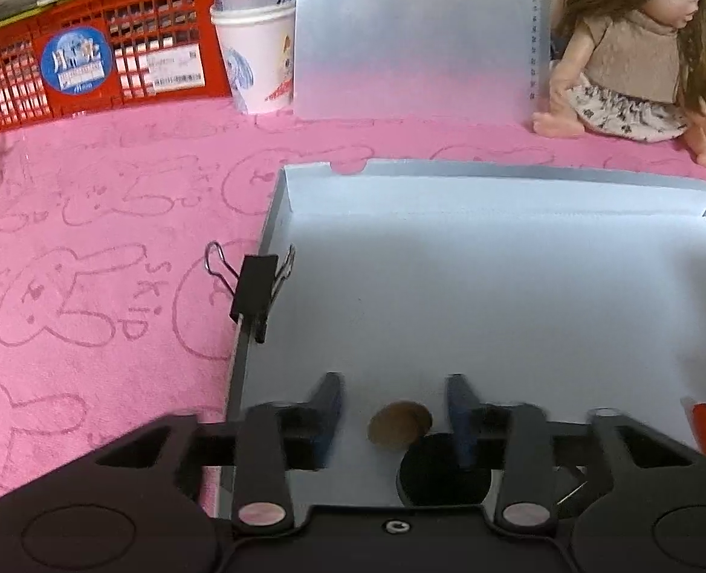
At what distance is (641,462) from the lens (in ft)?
0.236

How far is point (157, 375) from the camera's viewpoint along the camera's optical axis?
0.192 m

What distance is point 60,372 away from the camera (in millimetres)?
192

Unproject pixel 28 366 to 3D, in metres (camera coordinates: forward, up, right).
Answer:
(0.194, -0.043, -0.176)

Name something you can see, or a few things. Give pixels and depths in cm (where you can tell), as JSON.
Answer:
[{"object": "red crate", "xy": [90, 58], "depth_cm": 37.6}, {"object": "black disc", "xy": [442, 477], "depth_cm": 14.5}, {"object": "clear sheet", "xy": [418, 3]}, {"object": "black binder clip", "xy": [254, 287], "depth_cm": 18.0}, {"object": "shallow white box", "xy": [521, 281], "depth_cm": 21.9}]

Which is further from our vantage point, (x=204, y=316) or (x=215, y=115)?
(x=215, y=115)

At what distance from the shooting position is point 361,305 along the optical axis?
0.697 feet

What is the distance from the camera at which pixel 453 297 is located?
0.213 m

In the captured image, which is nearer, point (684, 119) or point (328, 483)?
point (328, 483)

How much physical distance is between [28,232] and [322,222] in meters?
0.229

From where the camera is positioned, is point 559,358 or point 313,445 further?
point 559,358

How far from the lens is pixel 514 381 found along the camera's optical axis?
182 mm

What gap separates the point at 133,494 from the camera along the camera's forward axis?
0.203 ft

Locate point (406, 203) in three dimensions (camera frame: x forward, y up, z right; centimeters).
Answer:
(25.2, 4.7, 3.0)

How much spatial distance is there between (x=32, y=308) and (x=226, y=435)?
0.211m

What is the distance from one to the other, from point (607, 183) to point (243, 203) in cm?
23.0

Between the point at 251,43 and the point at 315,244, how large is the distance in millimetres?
200

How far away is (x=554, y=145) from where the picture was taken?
328 mm
